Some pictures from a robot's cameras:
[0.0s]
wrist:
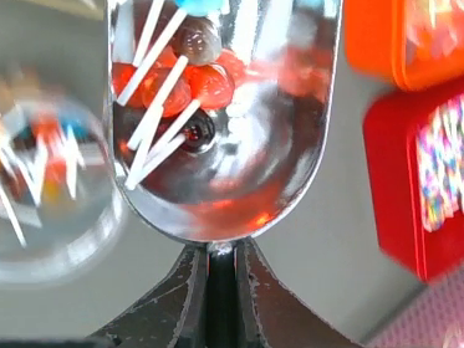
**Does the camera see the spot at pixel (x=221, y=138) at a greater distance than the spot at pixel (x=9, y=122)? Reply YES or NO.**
NO

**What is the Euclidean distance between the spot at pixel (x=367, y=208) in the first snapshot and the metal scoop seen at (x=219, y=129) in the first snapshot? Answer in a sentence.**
The real-world distance between the spot at pixel (x=367, y=208) in the first snapshot and the metal scoop seen at (x=219, y=129) in the first snapshot is approximately 37.4 centimeters.

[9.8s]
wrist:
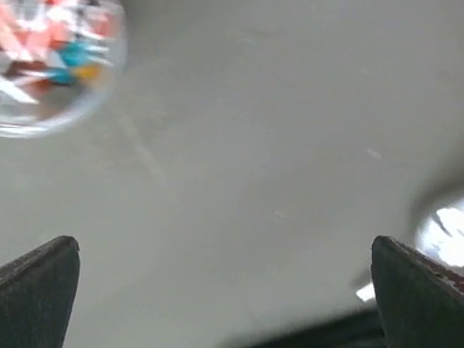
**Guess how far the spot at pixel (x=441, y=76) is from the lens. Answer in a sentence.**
In this image, the depth of the spot at pixel (x=441, y=76) is roughly 35.9 centimeters.

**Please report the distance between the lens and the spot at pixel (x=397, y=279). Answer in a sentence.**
From the viewpoint of this photo, the spot at pixel (x=397, y=279) is 12.7 centimeters away.

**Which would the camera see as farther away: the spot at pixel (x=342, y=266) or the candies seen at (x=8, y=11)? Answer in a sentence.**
Comparing how far the spot at pixel (x=342, y=266) and the candies seen at (x=8, y=11) are from the camera, the farther is the spot at pixel (x=342, y=266).

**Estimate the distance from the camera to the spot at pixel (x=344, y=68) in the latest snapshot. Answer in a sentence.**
From where the picture was taken, the spot at pixel (x=344, y=68) in the latest snapshot is about 33.8 centimeters away.

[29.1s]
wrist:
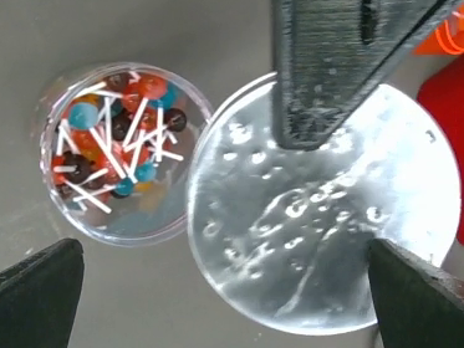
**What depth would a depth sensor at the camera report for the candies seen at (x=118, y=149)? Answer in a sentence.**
Relative to the camera, the candies seen at (x=118, y=149) sit at a depth of 26.2 centimeters.

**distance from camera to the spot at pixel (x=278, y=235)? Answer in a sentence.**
The range from the camera to the spot at pixel (x=278, y=235) is 15.1 centimeters.

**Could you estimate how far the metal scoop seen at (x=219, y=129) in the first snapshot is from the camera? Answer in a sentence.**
The distance from the camera to the metal scoop seen at (x=219, y=129) in the first snapshot is 12.6 centimeters.

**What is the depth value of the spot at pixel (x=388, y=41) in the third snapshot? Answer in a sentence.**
The spot at pixel (x=388, y=41) in the third snapshot has a depth from the camera of 12.6 centimeters.

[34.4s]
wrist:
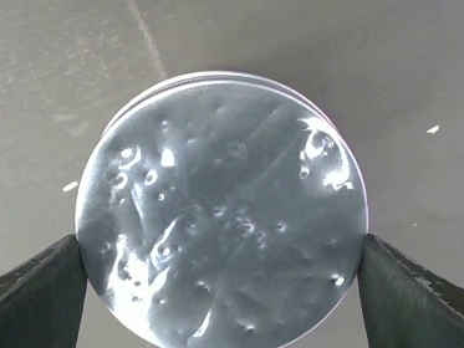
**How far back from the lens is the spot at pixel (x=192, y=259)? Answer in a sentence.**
Seen from the camera, the spot at pixel (x=192, y=259) lies at a depth of 13.9 centimeters.

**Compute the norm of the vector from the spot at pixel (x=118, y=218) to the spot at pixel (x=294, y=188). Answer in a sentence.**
The spot at pixel (x=118, y=218) and the spot at pixel (x=294, y=188) sit about 5.0 centimeters from each other.

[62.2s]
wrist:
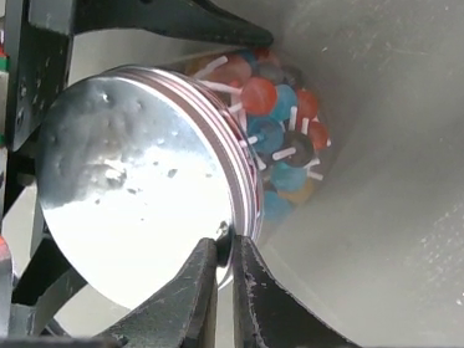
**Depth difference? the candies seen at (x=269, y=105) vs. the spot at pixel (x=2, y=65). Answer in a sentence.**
The extra depth of the candies seen at (x=269, y=105) over the spot at pixel (x=2, y=65) is 5.8 centimeters.

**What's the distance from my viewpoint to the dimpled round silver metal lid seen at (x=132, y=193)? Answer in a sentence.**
The distance between the camera and the dimpled round silver metal lid seen at (x=132, y=193) comes out to 15.7 centimeters.

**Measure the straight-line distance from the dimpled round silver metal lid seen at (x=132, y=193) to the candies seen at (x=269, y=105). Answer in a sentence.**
The candies seen at (x=269, y=105) lie at a distance from the dimpled round silver metal lid seen at (x=132, y=193) of about 6.8 centimeters.

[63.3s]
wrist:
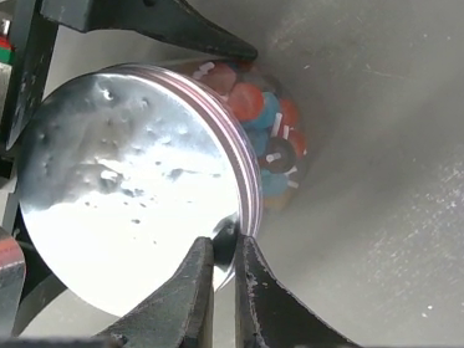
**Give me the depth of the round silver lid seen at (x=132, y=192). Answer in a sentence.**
The round silver lid seen at (x=132, y=192) has a depth from the camera of 15.6 centimeters.

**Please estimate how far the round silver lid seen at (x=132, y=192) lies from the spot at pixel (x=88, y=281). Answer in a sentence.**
Taking depth into account, the round silver lid seen at (x=132, y=192) and the spot at pixel (x=88, y=281) are 4.0 centimeters apart.

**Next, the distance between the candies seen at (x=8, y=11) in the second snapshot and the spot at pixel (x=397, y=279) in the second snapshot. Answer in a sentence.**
The estimated distance from the spot at pixel (x=397, y=279) in the second snapshot to the candies seen at (x=8, y=11) in the second snapshot is 20.4 centimeters.

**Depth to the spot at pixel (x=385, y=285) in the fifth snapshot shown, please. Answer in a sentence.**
The camera sees the spot at pixel (x=385, y=285) in the fifth snapshot shown at a depth of 24.0 centimeters.

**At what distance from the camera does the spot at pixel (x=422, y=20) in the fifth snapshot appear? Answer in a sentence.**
The depth of the spot at pixel (x=422, y=20) in the fifth snapshot is 19.9 centimeters.

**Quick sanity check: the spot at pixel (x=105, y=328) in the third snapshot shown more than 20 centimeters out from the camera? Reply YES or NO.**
YES

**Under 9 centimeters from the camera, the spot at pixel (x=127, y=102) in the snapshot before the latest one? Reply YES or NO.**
NO

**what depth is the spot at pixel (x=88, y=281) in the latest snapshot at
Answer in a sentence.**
From where the picture was taken, the spot at pixel (x=88, y=281) in the latest snapshot is about 17.1 centimeters away.

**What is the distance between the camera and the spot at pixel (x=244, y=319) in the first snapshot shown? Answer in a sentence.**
By my estimate, the spot at pixel (x=244, y=319) in the first snapshot shown is 8.7 centimeters from the camera.

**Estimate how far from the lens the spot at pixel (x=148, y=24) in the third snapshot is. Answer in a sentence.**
Seen from the camera, the spot at pixel (x=148, y=24) in the third snapshot lies at a depth of 30.7 centimeters.

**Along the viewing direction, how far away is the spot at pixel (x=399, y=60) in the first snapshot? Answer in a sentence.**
From where the picture was taken, the spot at pixel (x=399, y=60) in the first snapshot is about 34.4 centimeters away.

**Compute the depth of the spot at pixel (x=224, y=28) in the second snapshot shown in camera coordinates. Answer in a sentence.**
By my estimate, the spot at pixel (x=224, y=28) in the second snapshot shown is 30.7 centimeters from the camera.

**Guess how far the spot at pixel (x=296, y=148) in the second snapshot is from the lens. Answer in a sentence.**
Relative to the camera, the spot at pixel (x=296, y=148) in the second snapshot sits at a depth of 35.2 centimeters.

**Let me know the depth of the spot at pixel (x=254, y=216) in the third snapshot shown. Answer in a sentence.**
The camera sees the spot at pixel (x=254, y=216) in the third snapshot shown at a depth of 15.0 centimeters.

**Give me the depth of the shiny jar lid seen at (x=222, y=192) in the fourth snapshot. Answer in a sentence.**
The range from the camera to the shiny jar lid seen at (x=222, y=192) in the fourth snapshot is 13.5 centimeters.

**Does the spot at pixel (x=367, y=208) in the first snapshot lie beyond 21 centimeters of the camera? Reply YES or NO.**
YES

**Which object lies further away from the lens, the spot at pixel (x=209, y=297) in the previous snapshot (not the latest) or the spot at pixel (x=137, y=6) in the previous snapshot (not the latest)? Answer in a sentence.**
Of the spot at pixel (x=209, y=297) in the previous snapshot (not the latest) and the spot at pixel (x=137, y=6) in the previous snapshot (not the latest), the one sitting further away is the spot at pixel (x=137, y=6) in the previous snapshot (not the latest).

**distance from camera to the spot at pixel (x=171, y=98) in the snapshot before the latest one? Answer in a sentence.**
By my estimate, the spot at pixel (x=171, y=98) in the snapshot before the latest one is 14.4 centimeters from the camera.

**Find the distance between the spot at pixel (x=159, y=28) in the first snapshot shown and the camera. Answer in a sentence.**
In camera coordinates, the spot at pixel (x=159, y=28) in the first snapshot shown has a depth of 11.0 centimeters.

